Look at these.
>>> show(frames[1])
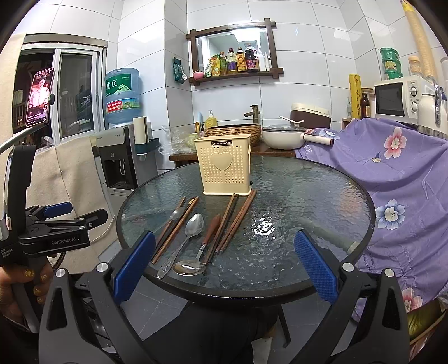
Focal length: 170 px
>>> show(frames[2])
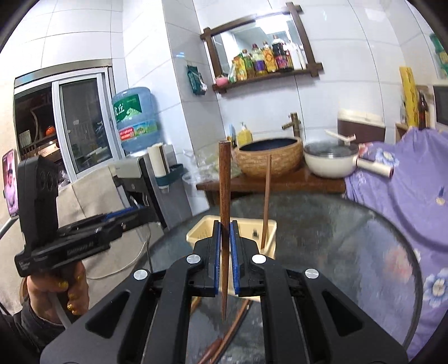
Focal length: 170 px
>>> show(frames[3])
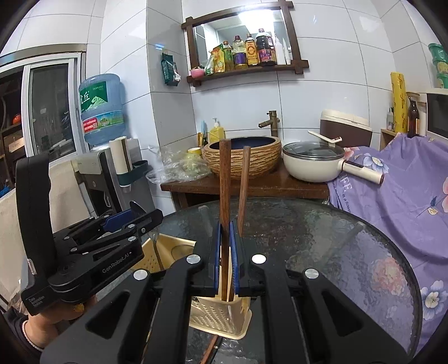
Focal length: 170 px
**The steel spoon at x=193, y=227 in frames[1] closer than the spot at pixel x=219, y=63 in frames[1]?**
Yes

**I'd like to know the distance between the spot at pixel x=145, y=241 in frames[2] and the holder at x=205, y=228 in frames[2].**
110.5cm

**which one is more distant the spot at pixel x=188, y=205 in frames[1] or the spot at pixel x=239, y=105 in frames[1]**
The spot at pixel x=239, y=105 in frames[1]

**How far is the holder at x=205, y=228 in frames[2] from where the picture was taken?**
32.3cm

